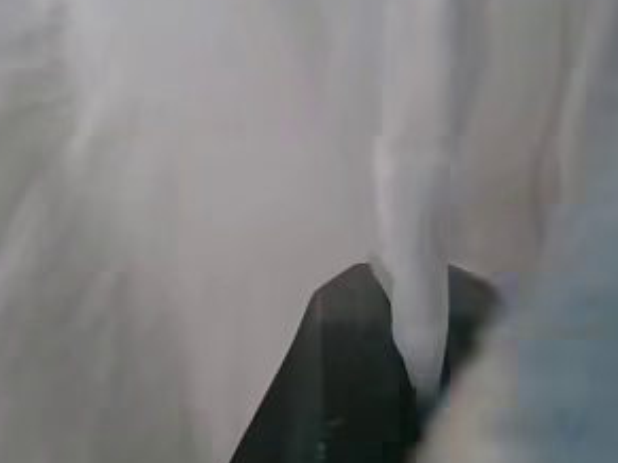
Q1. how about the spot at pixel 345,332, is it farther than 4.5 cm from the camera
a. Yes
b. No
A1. a

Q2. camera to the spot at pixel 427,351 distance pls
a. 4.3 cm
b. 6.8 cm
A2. b

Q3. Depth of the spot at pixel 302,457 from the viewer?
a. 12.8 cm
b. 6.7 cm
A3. b

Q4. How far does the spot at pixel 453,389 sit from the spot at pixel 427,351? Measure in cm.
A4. 0.4 cm.

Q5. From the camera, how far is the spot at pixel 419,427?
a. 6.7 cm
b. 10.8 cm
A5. a

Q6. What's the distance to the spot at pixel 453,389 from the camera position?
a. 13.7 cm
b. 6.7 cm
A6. b

